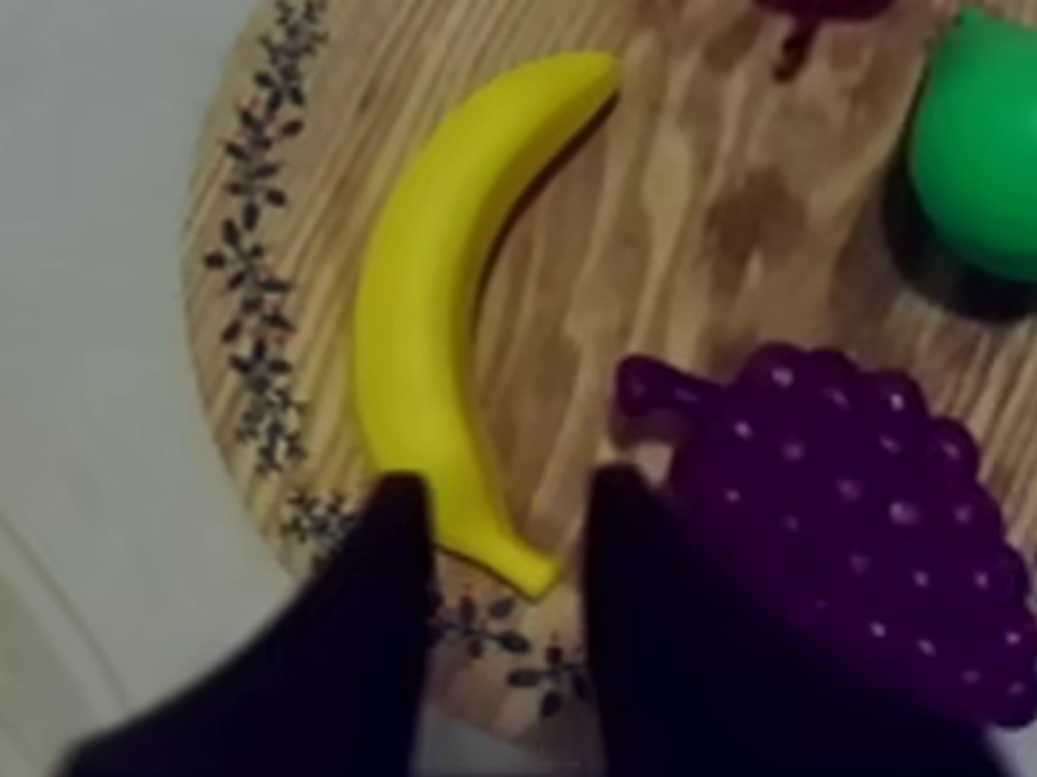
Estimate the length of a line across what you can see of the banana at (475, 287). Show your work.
Actual size ≈ 13.4 cm
Endpoints: (442, 544), (502, 77)
Apparent size = √((502 - 442)² + (544 - 77)²) = 471 px
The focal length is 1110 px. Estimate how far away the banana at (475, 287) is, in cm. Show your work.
Depth = focal length · actual size / apparent size = 1110 · 13.4 / 471 = 31.6 cm
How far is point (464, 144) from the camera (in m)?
0.313
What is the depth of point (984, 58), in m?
0.272
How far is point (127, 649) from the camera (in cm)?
33.2
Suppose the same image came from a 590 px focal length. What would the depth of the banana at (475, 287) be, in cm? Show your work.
Depth = focal length · actual size / apparent size = 590 · 13.4 / 471 = 16.8 cm
